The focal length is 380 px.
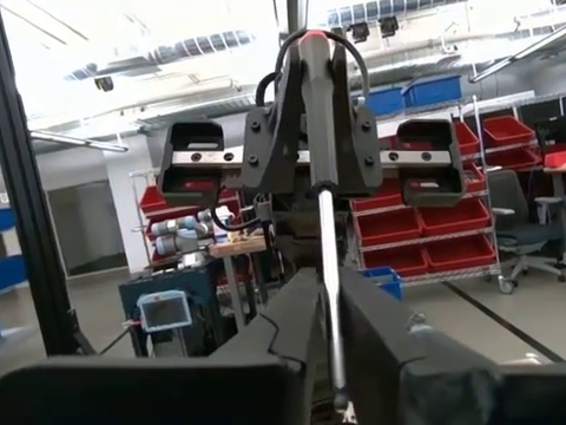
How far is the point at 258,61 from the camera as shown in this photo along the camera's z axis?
15.218ft

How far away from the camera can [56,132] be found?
4.749 m

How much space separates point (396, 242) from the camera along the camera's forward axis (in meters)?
3.419

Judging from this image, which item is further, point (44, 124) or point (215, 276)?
point (44, 124)

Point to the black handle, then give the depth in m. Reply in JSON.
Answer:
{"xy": [316, 141], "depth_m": 0.140}

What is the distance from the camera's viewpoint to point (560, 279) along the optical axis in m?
3.265

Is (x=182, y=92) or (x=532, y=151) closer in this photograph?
(x=532, y=151)

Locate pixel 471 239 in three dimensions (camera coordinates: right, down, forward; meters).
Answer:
(1.701, 0.240, 3.400)

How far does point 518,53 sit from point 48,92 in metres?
5.510

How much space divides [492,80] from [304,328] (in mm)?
5560

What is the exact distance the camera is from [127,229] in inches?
196.99

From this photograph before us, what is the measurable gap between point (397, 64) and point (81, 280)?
4.950 m

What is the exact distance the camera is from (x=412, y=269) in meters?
3.420

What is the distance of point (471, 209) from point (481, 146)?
60.4 centimetres

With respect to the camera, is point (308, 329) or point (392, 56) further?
point (392, 56)

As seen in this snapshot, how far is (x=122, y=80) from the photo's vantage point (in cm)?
466.9

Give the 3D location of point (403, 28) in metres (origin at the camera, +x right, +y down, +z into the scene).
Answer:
(1.424, -2.158, 4.443)

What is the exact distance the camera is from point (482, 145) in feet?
11.511

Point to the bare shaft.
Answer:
[326,255]
